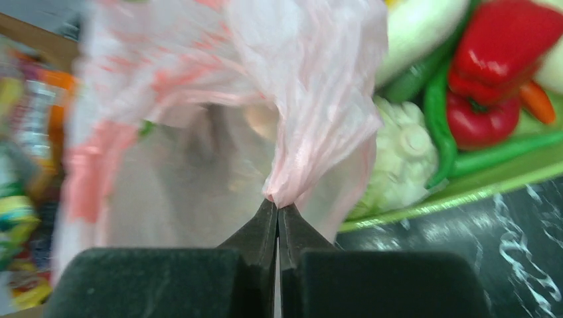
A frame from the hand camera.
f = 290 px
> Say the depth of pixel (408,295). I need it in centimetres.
3.0 cm.
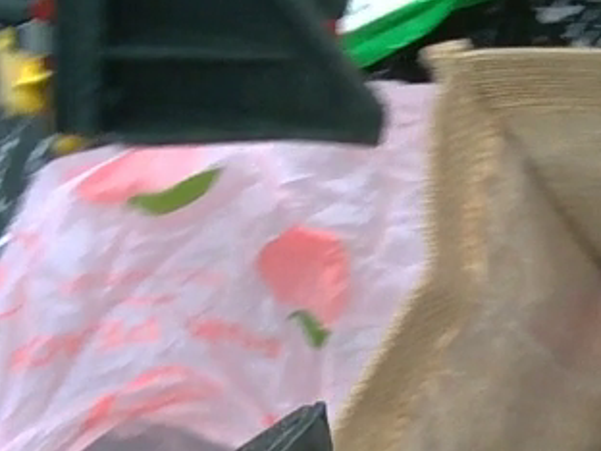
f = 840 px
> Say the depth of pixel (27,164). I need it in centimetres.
79.7 cm.
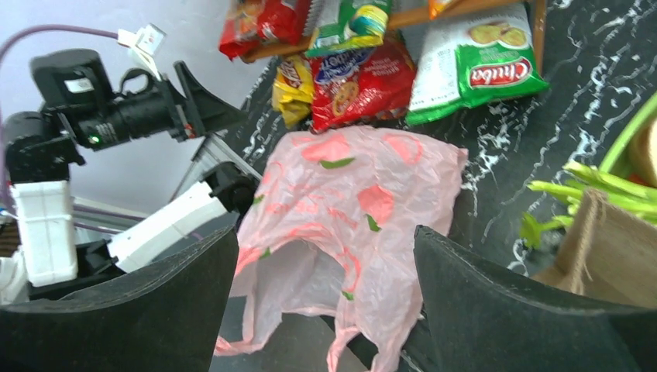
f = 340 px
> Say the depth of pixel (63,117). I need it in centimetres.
39.6 cm.
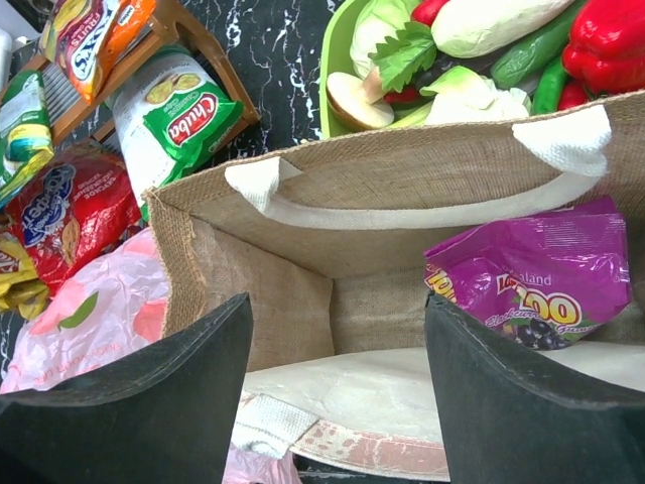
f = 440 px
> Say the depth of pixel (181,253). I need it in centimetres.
29.0 cm.
